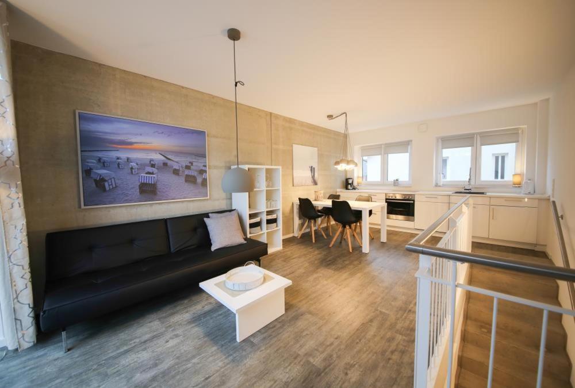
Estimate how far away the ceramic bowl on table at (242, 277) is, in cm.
212.5
